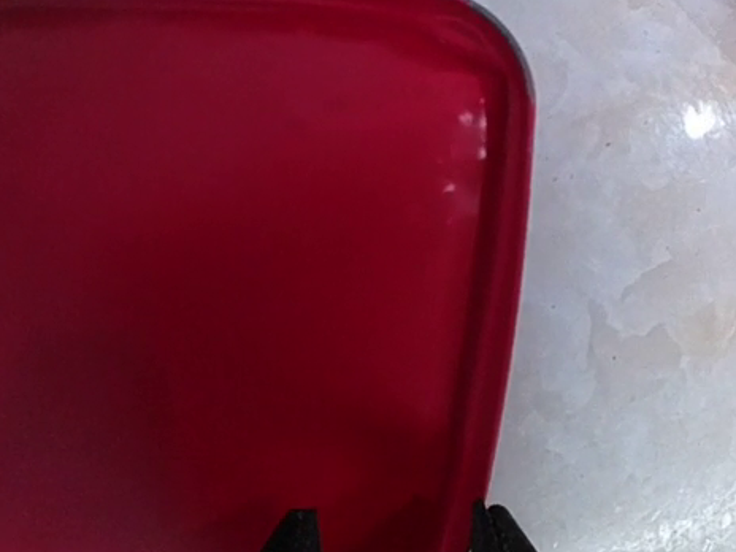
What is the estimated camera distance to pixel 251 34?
4.38 inches

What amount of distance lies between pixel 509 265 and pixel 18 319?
11.3 centimetres

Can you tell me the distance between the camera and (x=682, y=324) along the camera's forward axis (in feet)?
0.350

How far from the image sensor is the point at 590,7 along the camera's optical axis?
10.7cm

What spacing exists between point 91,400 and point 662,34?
0.154 metres

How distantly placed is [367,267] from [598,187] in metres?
0.050

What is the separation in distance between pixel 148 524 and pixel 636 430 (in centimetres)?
11.1

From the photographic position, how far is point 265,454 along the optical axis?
0.370 feet

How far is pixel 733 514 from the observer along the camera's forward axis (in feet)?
0.346

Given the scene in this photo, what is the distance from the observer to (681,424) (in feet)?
0.350

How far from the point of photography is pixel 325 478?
11.2 centimetres

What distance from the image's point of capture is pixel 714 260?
106mm

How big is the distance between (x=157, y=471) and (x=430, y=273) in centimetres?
7.5

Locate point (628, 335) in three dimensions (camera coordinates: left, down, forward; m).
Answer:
(-0.054, 0.013, 0.108)

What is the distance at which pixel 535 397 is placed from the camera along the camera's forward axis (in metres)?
0.109

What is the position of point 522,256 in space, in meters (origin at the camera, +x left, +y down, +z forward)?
(-0.030, -0.004, 0.105)

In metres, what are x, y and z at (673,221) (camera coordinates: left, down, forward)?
(-0.065, -0.011, 0.107)

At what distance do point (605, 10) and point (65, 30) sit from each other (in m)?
0.128
